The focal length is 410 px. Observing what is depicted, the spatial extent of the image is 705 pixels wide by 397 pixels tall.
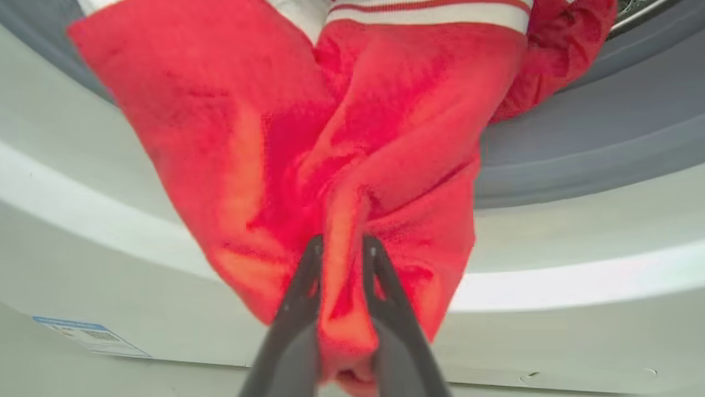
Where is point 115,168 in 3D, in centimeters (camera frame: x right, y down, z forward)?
(-9.9, -1.2, 17.0)

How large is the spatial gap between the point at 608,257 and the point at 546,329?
0.204 feet

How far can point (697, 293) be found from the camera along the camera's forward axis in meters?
0.182

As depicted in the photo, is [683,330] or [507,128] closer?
[507,128]

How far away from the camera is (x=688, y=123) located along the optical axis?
0.130 metres

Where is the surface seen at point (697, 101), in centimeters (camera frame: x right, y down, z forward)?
(11.3, -3.2, 13.1)

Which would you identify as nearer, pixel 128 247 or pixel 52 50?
pixel 52 50

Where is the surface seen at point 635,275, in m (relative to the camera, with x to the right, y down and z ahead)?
(0.132, 0.036, 0.192)

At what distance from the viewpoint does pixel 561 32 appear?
0.155 metres

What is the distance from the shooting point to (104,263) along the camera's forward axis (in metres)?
0.215

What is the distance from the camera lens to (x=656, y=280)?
7.43 inches

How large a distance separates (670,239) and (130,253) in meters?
0.247

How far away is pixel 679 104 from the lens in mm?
134

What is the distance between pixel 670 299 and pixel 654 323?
3.0cm

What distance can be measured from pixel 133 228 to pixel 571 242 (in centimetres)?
20.3

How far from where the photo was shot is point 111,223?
0.635 ft

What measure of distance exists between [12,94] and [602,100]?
21.3 centimetres

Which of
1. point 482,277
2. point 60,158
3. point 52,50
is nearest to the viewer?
point 52,50

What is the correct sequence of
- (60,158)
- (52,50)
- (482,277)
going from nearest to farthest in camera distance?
(52,50), (60,158), (482,277)

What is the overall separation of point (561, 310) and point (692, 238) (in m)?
0.067

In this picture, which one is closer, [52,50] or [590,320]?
[52,50]

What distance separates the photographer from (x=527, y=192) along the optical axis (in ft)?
0.504

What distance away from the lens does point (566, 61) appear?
0.502 feet
